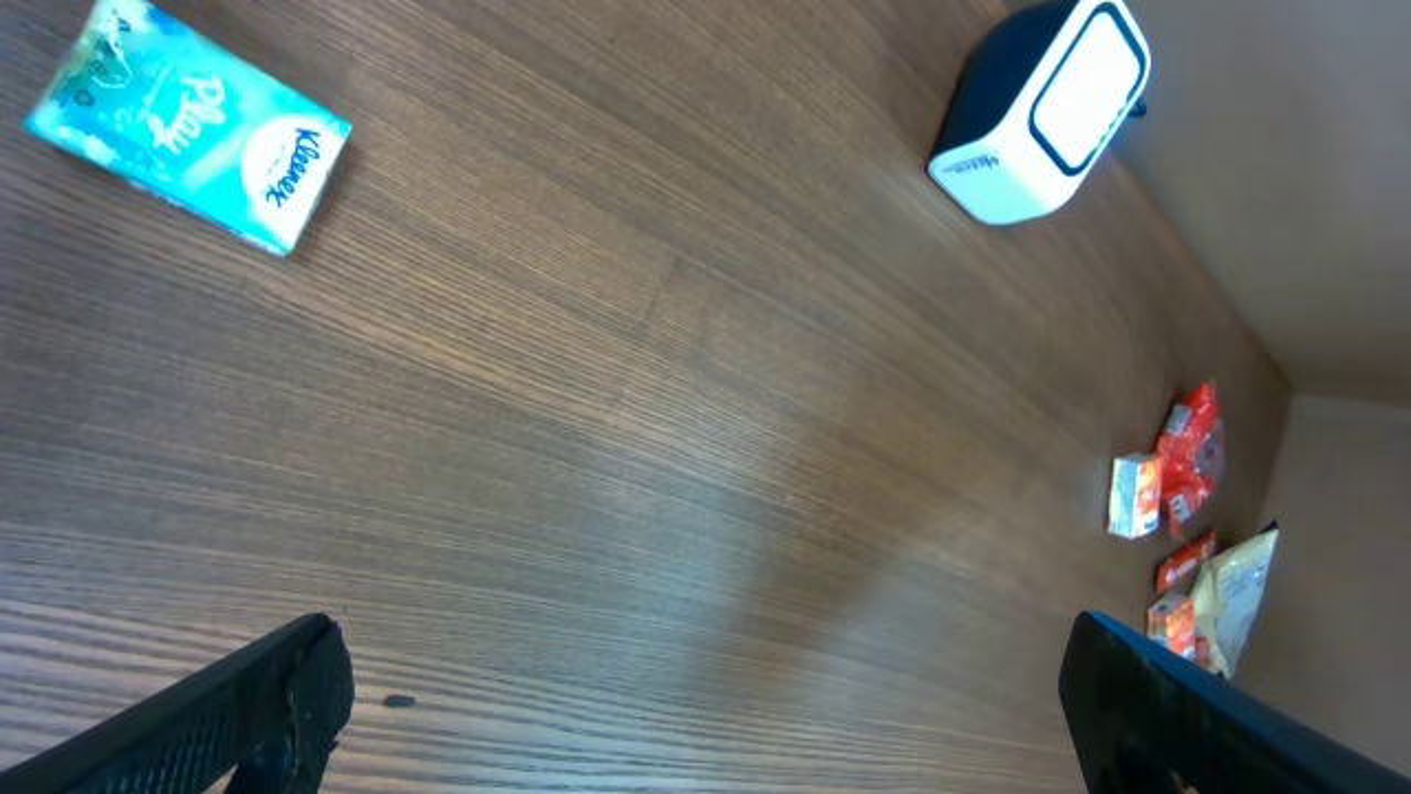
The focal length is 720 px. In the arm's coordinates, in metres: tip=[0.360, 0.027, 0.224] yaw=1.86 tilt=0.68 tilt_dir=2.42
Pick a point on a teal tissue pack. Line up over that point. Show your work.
Teal tissue pack: at (159, 106)
Where the gripper would land: (373, 423)
Offset right in the picture ~ -0.062 m
Offset up in the picture ~ 0.108 m
Picture right, in the arm's axes = (cos(yaw), sin(yaw)) = (cos(1.86), sin(1.86)) = (-0.285, 0.958)
Picture up, in the arm's axes = (-sin(yaw), cos(yaw)) = (-0.958, -0.285)
Move = offset right * picture right + offset up * picture up = -0.062 * (-0.285, 0.958) + 0.108 * (-0.958, -0.285) = (-0.086, -0.090) m
New position = tip + move = (0.360, 0.027) + (-0.086, -0.090) = (0.274, -0.063) m
Length of the move = sqrt((-0.086)**2 + (-0.090)**2) = 0.124 m
Lined up before moving (within 0.02 m)? 0.124 >= 0.02, so no
